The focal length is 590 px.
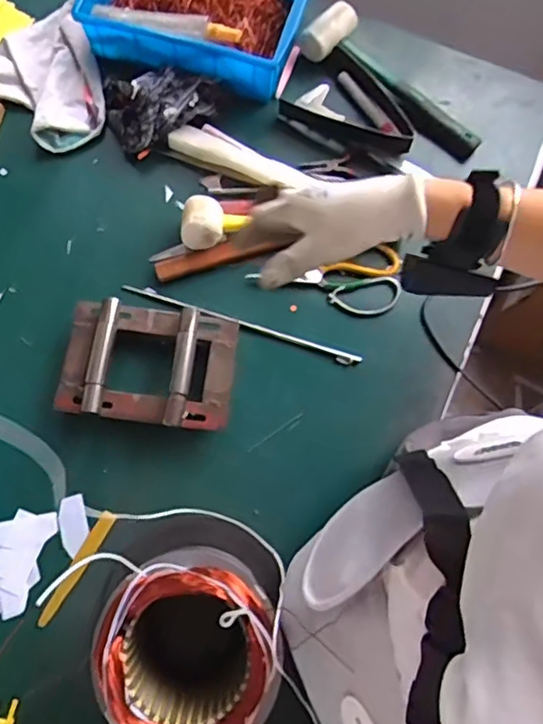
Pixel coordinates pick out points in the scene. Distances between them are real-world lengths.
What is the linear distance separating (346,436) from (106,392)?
0.30 meters

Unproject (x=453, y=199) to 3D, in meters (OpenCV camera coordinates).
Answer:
(0.132, -0.118, 0.434)

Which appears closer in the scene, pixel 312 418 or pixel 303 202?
pixel 303 202

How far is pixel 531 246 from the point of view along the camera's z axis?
44.6 centimetres

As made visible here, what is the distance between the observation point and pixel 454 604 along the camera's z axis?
40.6 centimetres

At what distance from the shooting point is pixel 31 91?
2.586 ft

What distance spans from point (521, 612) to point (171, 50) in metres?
0.76

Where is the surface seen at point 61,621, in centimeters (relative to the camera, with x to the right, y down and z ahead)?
(-22.9, 28.0, 65.2)

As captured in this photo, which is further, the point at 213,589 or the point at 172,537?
the point at 172,537

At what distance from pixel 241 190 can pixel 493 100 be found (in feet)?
1.34

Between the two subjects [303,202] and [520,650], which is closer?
[520,650]

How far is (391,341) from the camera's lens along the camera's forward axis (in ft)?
2.41

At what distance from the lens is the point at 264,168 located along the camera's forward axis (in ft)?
2.50

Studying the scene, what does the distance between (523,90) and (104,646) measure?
2.849 ft

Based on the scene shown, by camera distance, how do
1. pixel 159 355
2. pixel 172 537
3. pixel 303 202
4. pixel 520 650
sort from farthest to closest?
pixel 159 355 > pixel 172 537 > pixel 303 202 > pixel 520 650

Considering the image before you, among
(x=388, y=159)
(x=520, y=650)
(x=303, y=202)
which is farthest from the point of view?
(x=388, y=159)

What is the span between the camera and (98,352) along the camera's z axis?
0.68 meters

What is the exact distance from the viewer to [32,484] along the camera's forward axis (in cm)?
68.1

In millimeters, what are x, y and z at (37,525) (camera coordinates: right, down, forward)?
(-263, 182, 666)

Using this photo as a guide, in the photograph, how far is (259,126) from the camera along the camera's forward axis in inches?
33.15

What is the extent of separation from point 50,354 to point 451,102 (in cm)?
66.4

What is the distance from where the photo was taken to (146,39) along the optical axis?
76.3 centimetres

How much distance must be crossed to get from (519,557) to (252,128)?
0.71 meters
